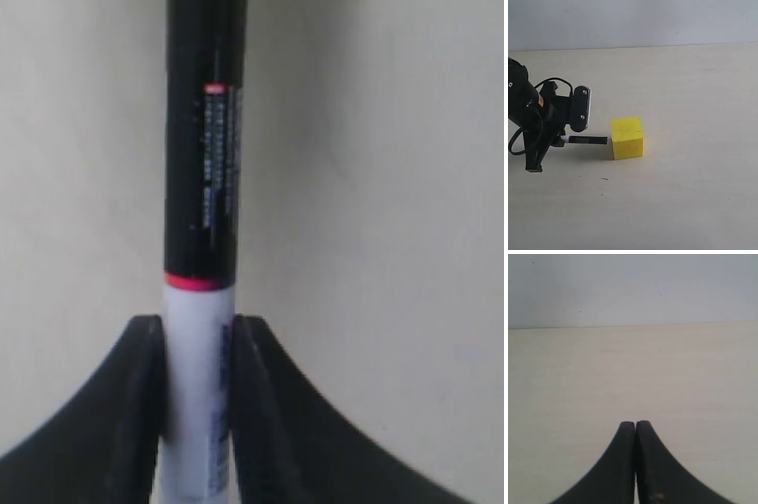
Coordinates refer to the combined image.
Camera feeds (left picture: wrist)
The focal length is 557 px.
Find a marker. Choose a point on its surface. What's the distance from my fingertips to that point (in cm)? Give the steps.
Where the fingertips would meet: at (204, 358), depth ≈ 12.0 cm
Marker: at (205, 133), depth ≈ 9.4 cm
Ahead = object depth - fingertip depth = 9.4 - 12.0 = -2.6 cm
Right of the fingertips ≈ 0.0 cm
Down from the fingertips ≈ -4.5 cm
Distance = √(ahead² + right² + down²) = √((-2.6)² + 0.0² + (-4.5)²) = 5.2 cm
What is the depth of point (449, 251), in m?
0.138
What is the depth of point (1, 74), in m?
0.164
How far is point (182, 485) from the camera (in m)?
0.109
